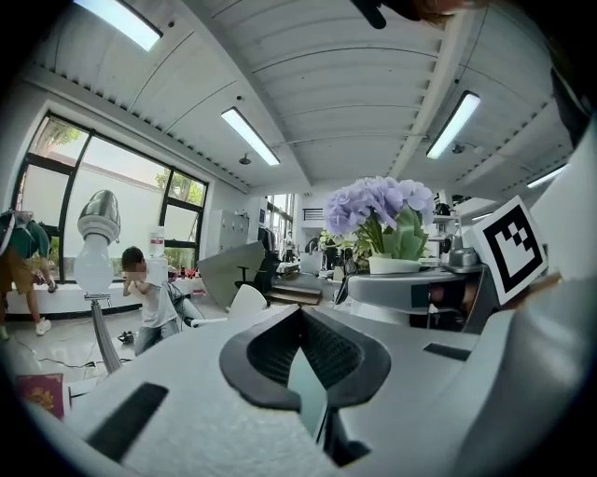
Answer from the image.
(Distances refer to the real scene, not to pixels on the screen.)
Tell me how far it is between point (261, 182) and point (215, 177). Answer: 3.9 ft.
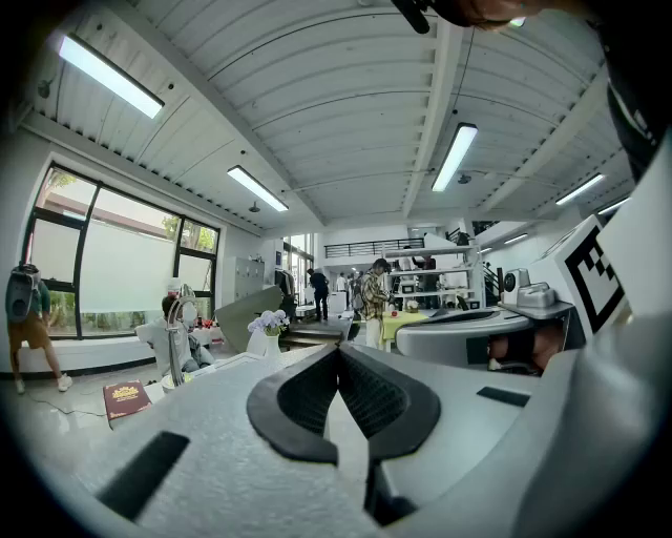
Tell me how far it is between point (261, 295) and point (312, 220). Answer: 7.1 ft.
